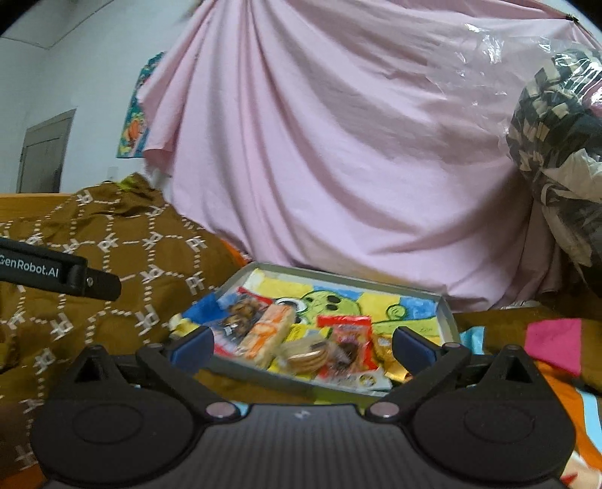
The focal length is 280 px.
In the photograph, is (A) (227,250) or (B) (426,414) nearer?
(B) (426,414)

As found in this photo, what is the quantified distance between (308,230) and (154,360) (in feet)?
1.39

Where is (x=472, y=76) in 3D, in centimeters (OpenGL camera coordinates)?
(33.3, 36.5, -38.6)

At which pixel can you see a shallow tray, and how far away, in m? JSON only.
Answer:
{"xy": [445, 314], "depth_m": 0.397}

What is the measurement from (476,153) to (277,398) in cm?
53.2

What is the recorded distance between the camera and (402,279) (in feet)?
1.48

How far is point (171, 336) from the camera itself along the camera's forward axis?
0.29 meters

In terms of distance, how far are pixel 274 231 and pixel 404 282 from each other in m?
0.25

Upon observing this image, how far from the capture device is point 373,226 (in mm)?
479

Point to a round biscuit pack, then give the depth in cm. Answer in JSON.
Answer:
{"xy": [307, 354], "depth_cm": 27.3}

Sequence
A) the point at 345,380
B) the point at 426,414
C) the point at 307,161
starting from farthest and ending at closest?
the point at 307,161 → the point at 345,380 → the point at 426,414

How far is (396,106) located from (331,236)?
0.28 metres

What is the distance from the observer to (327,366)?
28.2 cm

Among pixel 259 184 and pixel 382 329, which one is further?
pixel 259 184

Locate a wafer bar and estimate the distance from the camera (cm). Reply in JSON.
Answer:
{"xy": [269, 332], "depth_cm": 32.5}

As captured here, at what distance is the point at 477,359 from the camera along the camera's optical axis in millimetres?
79

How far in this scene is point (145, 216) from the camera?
1.351ft

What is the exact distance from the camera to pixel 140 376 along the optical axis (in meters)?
0.07

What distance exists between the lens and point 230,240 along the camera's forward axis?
1.752 ft

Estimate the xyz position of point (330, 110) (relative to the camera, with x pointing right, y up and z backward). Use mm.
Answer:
(54, 296, -490)

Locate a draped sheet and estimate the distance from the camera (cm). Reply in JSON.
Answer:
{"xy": [338, 150], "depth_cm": 49.1}
